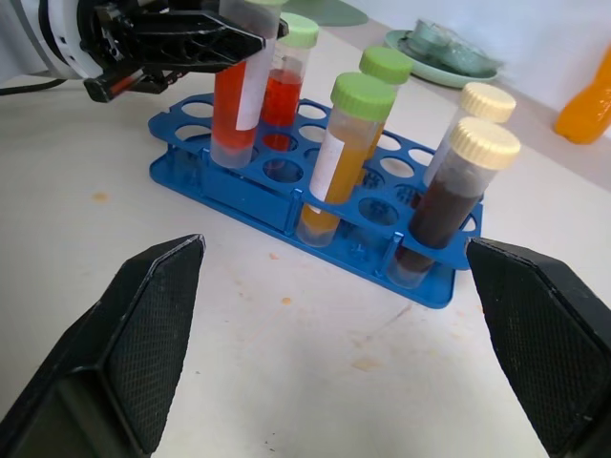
Camera distance of the yellow-orange tube located at (x=343, y=160), in meters?

0.221 metres or so.

Length of the straight line joining the brown tube located at (x=442, y=205) and the red-filled tube located at (x=234, y=94), in meters?

Roughly 0.135 metres.

Measure how far the yellow-orange tube located at (x=343, y=160) and the point at (x=322, y=186) are from each other. In meters, please.

Roughly 0.024 metres in a straight line.

As seen in the photo, which lies farther from the camera: the blue rack located at (x=248, y=195) or the red-filled tube located at (x=234, y=94)?

The blue rack, it's more distant.

Could you work out the distance between the blue rack located at (x=248, y=195) and the point at (x=190, y=282), in meters?

0.176 metres

